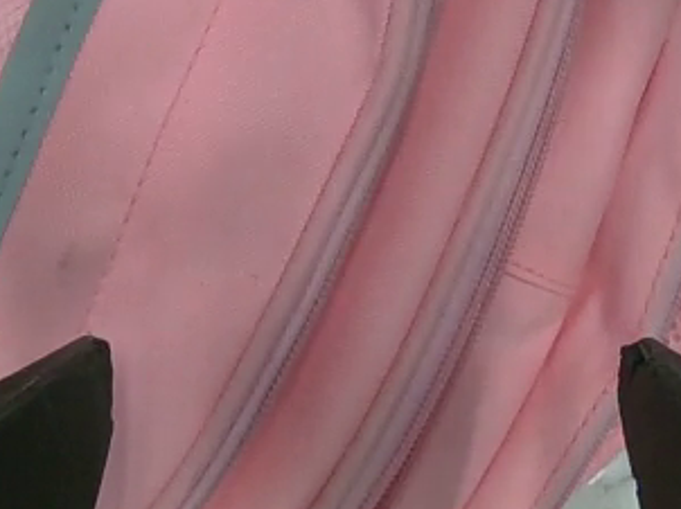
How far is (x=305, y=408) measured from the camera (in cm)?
17.3

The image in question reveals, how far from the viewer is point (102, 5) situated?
0.157m

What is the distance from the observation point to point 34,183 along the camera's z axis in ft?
0.521

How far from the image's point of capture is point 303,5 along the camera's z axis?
0.158 metres

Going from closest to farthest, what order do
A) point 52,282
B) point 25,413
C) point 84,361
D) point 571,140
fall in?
1. point 25,413
2. point 84,361
3. point 52,282
4. point 571,140

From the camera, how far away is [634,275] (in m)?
0.192

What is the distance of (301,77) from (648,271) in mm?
90

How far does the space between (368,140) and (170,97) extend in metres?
0.036

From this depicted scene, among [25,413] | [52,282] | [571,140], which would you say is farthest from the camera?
[571,140]

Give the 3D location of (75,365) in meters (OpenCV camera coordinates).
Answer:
(-0.040, 0.017, 0.136)

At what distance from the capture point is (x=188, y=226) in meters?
0.159

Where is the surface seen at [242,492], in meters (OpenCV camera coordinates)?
(-0.019, 0.047, 0.175)

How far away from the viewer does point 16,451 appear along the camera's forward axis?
0.377 ft

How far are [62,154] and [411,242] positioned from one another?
66 mm

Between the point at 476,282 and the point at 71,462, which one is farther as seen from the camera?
the point at 476,282

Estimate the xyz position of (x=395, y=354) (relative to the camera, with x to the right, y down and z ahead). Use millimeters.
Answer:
(11, 20, 174)

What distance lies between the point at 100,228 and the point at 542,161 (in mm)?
87

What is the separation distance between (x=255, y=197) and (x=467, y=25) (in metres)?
0.055

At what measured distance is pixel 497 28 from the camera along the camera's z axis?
174 mm

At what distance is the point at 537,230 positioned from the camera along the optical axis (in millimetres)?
185

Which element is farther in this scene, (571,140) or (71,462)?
(571,140)

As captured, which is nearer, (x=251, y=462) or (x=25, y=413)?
(x=25, y=413)
